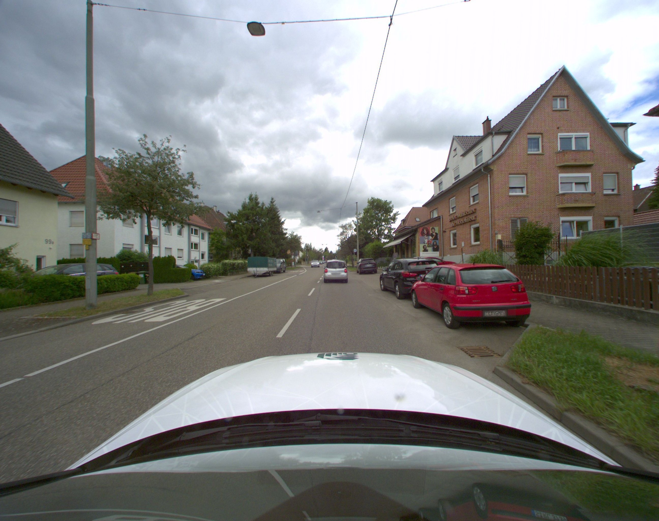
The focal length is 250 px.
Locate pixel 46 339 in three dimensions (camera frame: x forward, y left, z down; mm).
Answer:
(5206, 6068, 1672)

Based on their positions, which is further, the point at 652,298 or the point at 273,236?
the point at 273,236

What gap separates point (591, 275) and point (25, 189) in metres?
24.1

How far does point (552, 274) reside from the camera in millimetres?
7773

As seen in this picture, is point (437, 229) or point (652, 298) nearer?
point (652, 298)

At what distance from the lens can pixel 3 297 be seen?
840 cm

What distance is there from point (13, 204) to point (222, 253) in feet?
97.7

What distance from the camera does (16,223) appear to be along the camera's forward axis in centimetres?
1266

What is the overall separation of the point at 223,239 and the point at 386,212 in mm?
29341

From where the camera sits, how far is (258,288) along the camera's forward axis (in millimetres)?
14064

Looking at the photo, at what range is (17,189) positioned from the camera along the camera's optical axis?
41.5 ft

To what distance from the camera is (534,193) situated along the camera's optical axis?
17.4m

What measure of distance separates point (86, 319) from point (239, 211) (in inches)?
1433

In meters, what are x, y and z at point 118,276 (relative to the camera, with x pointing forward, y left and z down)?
(12.75, 11.14, 0.87)

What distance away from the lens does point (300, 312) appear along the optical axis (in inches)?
283

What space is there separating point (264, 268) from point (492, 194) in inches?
823

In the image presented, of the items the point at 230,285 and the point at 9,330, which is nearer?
the point at 9,330

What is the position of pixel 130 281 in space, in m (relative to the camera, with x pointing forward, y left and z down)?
(13.51, 11.13, 1.19)

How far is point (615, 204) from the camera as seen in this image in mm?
17414

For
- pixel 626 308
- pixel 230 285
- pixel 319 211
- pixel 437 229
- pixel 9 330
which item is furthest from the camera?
pixel 319 211

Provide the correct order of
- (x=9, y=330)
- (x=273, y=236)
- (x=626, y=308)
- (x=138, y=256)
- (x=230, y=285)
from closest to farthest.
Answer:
(x=626, y=308), (x=9, y=330), (x=230, y=285), (x=138, y=256), (x=273, y=236)

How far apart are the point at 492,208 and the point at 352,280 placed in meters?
11.2

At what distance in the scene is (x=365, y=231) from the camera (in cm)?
4617
